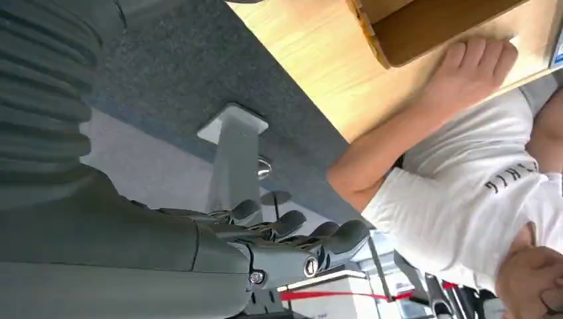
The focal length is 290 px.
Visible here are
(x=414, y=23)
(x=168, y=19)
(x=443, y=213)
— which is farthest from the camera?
(x=168, y=19)

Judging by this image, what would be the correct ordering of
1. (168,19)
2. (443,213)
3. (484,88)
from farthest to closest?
(168,19) > (443,213) > (484,88)

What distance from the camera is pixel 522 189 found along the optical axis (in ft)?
1.939

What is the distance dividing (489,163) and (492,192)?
0.066 meters

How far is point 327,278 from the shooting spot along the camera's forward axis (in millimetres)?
4912

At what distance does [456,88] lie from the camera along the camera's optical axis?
0.444 meters

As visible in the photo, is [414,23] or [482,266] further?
[482,266]

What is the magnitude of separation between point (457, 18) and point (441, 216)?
0.463m

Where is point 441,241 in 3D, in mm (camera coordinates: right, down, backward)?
(330, 166, -592)

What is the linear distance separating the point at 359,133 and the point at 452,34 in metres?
0.341

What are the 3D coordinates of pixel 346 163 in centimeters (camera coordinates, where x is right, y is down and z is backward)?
(13.1, 0.5, -58.4)

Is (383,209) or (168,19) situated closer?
(383,209)

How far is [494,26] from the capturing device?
430 millimetres

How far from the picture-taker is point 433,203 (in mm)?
602

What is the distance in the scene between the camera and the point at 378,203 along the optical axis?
0.607m

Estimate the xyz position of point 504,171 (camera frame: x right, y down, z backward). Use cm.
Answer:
(48.0, 2.2, -61.2)

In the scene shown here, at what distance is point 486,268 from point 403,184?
22.5 cm

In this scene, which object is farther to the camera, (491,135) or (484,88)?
(491,135)

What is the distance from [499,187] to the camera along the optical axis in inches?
23.42

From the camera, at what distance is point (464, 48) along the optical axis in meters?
0.432

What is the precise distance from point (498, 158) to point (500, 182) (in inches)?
2.18

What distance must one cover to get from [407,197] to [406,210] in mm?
28

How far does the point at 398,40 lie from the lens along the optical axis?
0.266 meters
